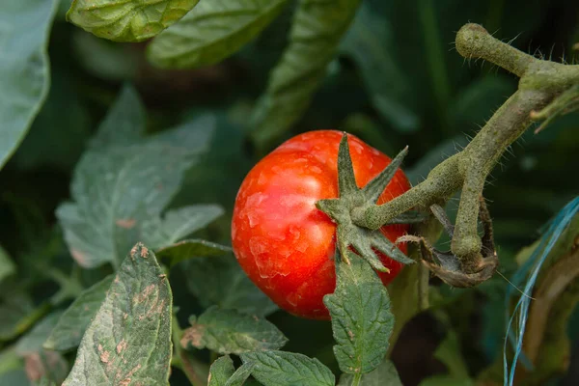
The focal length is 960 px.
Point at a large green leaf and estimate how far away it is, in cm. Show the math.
Position in the image: (124, 183)
Endpoints: (72, 255), (196, 120)
Size in pixels = √((196 - 72)² + (255 - 120)²) = 183 px
True size ≈ 8.0 cm
Distance = focal length · true size / size in pixels = 960 · 8.0 / 183 = 42.0 cm
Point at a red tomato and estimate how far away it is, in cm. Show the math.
Position in the image: (297, 223)
Endpoints: (270, 296), (340, 132)
Size in pixels = √((340 - 270)² + (296 - 132)²) = 178 px
True size ≈ 5.9 cm
Distance = focal length · true size / size in pixels = 960 · 5.9 / 178 = 31.8 cm
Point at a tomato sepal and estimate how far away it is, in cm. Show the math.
Position in the image: (357, 201)
Endpoints: (345, 133), (377, 270)
Size in pixels = √((377 - 345)² + (270 - 133)²) = 141 px
True size ≈ 4.6 cm
Distance = focal length · true size / size in pixels = 960 · 4.6 / 141 = 31.3 cm
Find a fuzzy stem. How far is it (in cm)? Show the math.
Position in the image: (485, 163)
Endpoints: (453, 252), (520, 90)
Size in pixels = √((520 - 453)² + (252 - 90)²) = 175 px
True size ≈ 5.2 cm
Distance = focal length · true size / size in pixels = 960 · 5.2 / 175 = 28.5 cm
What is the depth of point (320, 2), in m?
0.443
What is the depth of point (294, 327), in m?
0.448
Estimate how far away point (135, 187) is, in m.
0.420
